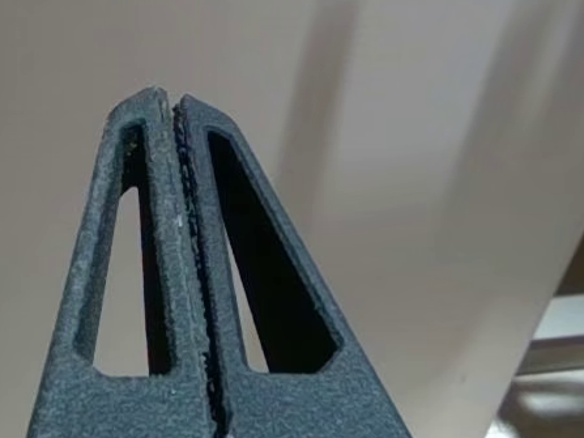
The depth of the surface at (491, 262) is 0.678 metres.
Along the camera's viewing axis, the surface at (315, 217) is 0.586 metres out.
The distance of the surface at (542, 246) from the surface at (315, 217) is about 0.188 metres.
